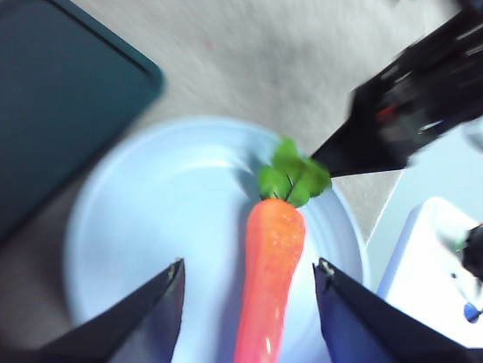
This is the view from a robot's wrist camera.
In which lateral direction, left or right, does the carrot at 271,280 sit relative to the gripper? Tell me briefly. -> Right, no doubt.
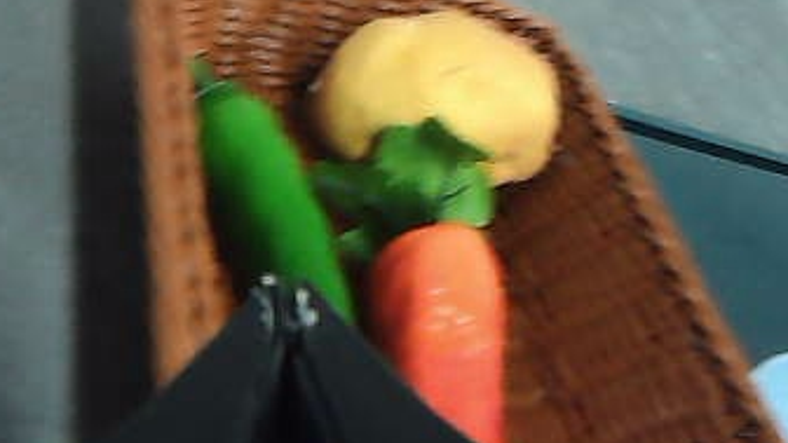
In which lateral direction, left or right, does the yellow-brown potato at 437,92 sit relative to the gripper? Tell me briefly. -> Right, no doubt.
